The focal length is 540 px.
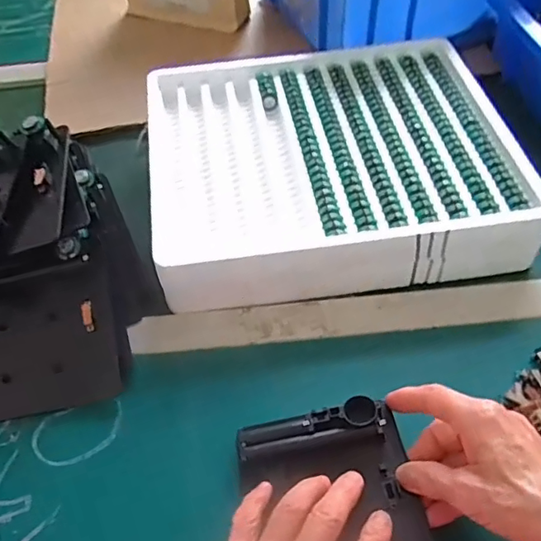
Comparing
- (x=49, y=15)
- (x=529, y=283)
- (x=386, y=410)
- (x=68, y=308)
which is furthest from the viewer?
(x=49, y=15)

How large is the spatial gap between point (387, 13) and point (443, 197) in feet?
0.936

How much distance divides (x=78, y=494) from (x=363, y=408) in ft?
0.673

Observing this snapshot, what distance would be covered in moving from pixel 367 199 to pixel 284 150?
112mm

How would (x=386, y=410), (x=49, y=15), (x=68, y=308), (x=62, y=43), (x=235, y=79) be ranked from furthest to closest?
(x=49, y=15)
(x=62, y=43)
(x=235, y=79)
(x=68, y=308)
(x=386, y=410)

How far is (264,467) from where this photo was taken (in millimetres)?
346

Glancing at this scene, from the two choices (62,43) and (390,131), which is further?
(62,43)

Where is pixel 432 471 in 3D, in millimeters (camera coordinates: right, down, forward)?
(96, 120, 306)

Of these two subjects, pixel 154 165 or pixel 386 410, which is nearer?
pixel 386 410

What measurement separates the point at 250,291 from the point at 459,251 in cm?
17.5

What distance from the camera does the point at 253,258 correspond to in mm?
439

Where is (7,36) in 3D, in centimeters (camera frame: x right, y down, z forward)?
(-37.5, -32.1, 82.5)

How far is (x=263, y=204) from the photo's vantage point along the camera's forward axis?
0.496 metres

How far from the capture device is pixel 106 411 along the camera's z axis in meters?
0.391

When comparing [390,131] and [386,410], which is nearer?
[386,410]

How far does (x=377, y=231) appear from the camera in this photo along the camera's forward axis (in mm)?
447

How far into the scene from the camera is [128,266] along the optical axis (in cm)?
47.4

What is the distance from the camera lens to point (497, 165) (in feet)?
1.635

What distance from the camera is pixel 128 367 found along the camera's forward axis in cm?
40.9

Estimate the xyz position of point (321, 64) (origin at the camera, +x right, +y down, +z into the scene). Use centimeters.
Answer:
(5.3, -21.2, 62.8)

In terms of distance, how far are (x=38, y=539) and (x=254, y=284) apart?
0.817 ft

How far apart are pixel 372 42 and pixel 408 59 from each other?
0.061m

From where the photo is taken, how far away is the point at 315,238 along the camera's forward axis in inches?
17.57
